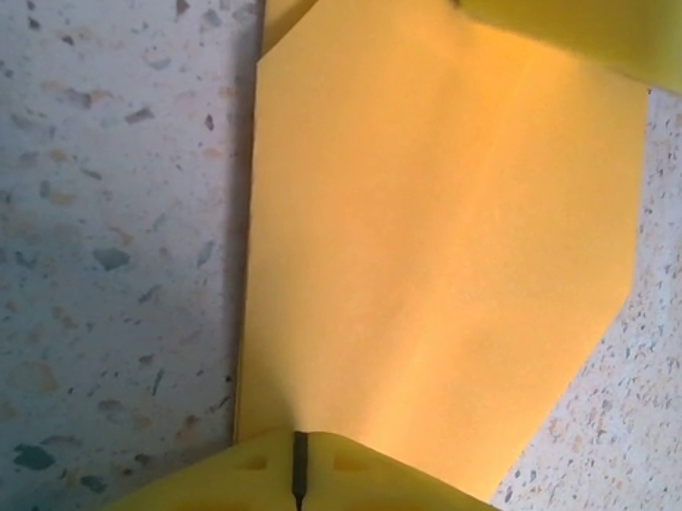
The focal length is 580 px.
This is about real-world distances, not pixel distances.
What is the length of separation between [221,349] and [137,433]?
0.016 meters

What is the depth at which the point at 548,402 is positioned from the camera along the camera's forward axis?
14.6 centimetres

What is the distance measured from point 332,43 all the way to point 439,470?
0.290 ft

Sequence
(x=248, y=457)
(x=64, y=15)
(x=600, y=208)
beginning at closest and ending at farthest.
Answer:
(x=64, y=15), (x=248, y=457), (x=600, y=208)

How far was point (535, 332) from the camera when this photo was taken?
0.436 ft

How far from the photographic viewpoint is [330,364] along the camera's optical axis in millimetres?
93

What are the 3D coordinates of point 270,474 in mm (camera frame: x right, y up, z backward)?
(-9, -29, -75)

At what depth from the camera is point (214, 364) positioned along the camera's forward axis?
0.268 feet

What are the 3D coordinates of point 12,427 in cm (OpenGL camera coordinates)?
(-3.9, -2.1, -6.5)

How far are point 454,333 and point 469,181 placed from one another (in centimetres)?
2.9

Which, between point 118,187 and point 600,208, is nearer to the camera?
point 118,187

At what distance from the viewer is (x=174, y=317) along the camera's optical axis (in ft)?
0.249

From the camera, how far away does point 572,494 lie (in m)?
0.167

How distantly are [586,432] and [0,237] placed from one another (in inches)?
6.13

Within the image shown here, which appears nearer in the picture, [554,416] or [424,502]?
[424,502]

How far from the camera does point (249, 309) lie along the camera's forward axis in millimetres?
82

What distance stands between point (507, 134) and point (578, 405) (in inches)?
3.30

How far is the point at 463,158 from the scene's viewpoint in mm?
102

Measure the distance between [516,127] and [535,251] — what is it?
0.028 meters

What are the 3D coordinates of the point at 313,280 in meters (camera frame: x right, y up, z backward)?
(-0.004, -0.004, -0.087)

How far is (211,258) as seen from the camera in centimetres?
7.8

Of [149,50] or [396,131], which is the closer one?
[149,50]

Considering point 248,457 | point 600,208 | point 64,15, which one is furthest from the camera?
point 600,208
